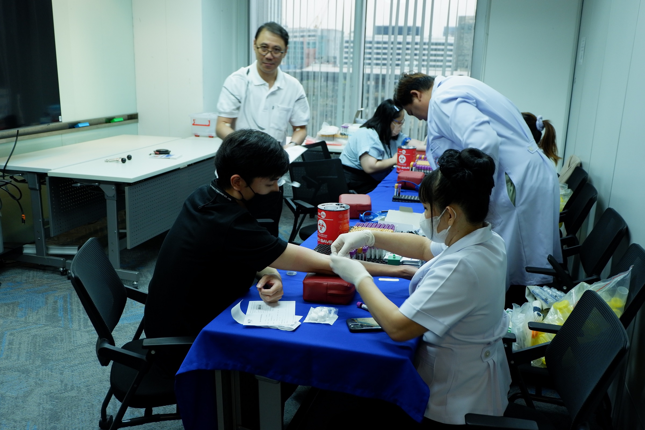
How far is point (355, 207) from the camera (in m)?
2.83
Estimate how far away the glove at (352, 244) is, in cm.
193.0
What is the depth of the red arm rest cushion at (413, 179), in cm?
365.6
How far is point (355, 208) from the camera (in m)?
2.83
